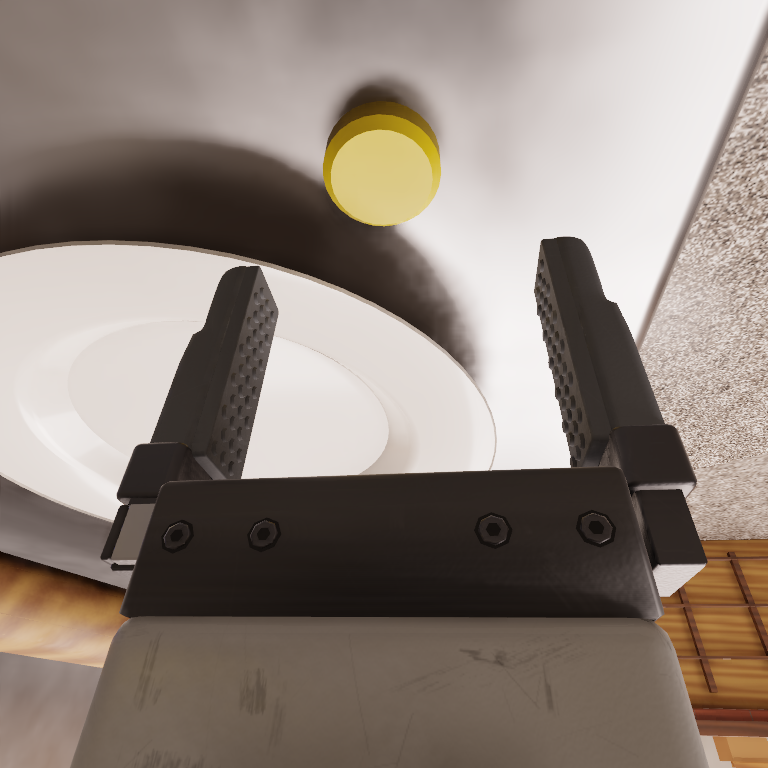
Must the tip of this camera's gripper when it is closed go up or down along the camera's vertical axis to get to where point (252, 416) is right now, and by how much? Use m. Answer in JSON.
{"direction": "down", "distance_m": 0.035}

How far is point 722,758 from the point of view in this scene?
9.778ft

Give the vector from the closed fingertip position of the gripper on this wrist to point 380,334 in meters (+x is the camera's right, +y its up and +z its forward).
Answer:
(-0.005, -0.009, 0.058)

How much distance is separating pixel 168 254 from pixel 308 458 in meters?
0.172

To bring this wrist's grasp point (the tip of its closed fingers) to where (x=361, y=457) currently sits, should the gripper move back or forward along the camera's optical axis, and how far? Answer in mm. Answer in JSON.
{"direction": "forward", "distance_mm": 173}

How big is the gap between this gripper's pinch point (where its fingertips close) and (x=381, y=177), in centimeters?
4.0

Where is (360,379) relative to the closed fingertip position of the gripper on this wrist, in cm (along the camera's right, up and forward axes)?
(-1.5, -2.5, 10.8)

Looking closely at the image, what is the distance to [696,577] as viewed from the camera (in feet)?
9.259

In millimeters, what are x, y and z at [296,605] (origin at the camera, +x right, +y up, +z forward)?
(-11, -28, 63)

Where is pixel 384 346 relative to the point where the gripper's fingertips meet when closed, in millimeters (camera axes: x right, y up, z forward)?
(-4, -13, 64)

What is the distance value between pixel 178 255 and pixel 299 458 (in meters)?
0.171

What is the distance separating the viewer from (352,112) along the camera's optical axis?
0.141m

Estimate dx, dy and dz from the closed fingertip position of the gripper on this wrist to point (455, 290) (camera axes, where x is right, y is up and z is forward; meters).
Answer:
(0.025, 0.010, 0.070)

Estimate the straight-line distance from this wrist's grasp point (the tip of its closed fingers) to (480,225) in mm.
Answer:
61

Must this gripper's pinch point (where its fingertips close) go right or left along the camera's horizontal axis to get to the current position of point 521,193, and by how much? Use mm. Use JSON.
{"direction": "right", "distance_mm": 41}

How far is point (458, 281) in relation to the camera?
0.636ft

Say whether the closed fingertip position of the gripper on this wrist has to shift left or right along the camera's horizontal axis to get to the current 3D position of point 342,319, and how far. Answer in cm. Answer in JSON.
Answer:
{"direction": "left", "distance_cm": 1.9}

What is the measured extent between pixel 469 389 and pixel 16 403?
21.4 centimetres

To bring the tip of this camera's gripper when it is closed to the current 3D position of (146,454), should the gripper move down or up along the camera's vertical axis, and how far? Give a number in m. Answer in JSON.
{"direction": "down", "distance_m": 0.040}

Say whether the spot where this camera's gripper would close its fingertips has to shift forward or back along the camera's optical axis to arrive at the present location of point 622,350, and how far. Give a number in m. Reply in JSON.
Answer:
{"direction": "back", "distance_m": 0.035}
